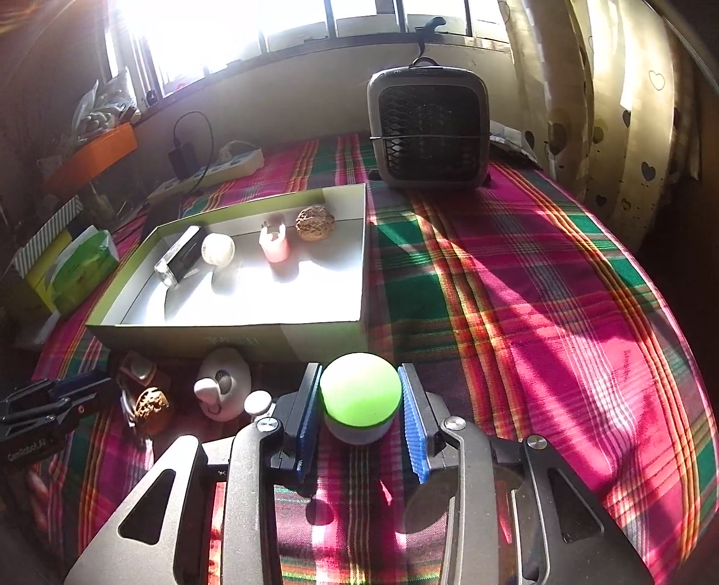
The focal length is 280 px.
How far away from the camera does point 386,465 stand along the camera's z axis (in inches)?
4.33

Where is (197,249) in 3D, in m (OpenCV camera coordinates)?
(-0.156, -0.050, 0.233)

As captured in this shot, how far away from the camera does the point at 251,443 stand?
0.227 feet

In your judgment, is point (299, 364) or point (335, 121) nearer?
point (299, 364)

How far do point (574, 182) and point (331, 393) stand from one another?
1.493 feet

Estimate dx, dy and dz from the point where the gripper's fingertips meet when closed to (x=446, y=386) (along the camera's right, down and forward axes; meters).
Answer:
(0.044, 0.007, 0.003)

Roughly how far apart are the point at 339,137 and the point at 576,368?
53.2 cm

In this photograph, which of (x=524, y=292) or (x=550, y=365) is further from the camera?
(x=524, y=292)

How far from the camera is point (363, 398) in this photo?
10.4 cm

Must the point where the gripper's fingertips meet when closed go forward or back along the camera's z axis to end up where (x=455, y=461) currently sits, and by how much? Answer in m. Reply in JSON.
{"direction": "back", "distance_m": 0.062}

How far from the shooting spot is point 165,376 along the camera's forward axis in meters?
0.148

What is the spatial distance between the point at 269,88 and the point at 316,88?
0.097 m

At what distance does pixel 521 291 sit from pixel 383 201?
16.2cm

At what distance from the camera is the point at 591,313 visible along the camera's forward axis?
14.2 cm

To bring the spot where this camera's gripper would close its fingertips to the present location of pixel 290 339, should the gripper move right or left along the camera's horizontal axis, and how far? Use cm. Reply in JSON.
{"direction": "left", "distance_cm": 3.5}

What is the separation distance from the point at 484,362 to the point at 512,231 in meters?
0.137

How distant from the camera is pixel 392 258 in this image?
0.669 feet

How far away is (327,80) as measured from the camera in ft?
1.359

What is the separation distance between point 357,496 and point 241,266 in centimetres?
19.6

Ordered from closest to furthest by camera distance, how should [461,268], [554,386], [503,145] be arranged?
1. [554,386]
2. [461,268]
3. [503,145]

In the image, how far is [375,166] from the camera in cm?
34.5

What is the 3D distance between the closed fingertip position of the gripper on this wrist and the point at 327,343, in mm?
23

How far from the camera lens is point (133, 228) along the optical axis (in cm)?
37.3

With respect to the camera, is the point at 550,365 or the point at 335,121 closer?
the point at 550,365

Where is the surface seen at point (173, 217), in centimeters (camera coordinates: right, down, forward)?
(-27.1, -12.4, 32.7)

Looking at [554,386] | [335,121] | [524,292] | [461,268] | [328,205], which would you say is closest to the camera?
[554,386]

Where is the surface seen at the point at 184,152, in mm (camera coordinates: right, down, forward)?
(-322, -277, 385)
